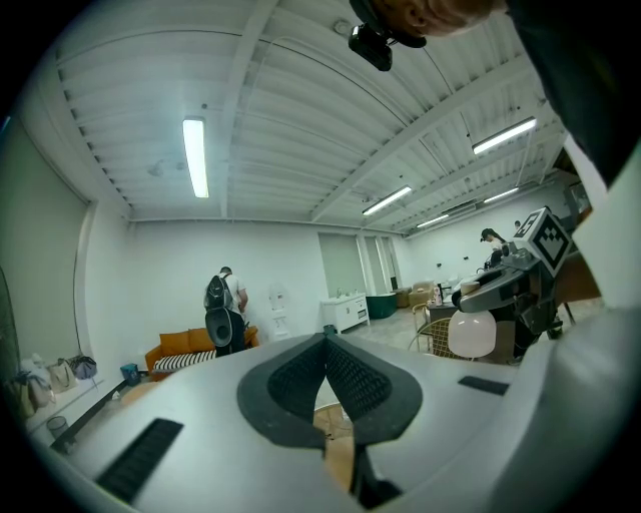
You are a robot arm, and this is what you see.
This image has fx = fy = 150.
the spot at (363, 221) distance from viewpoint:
4.50 m
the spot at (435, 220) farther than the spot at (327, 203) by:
1.44 m
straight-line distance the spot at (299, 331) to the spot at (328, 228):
2.64 m
